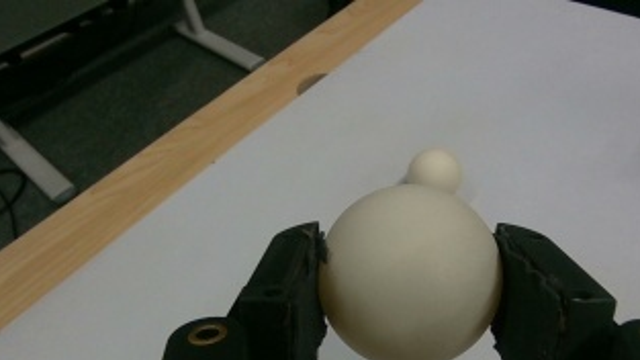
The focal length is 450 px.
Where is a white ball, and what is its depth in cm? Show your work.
Location: (434, 168)
Edge pixels: (411, 163), (461, 174)
Span in the image = √((461 − 411)² + (174 − 163)²) = 51 px
True span ≈ 3.7 cm
Depth = focal length × true span ÷ span in the image = 450 × 3.7 ÷ 51 = 32.6 cm
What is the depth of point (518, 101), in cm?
40.3
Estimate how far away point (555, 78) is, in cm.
41.8
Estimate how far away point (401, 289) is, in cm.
7.6
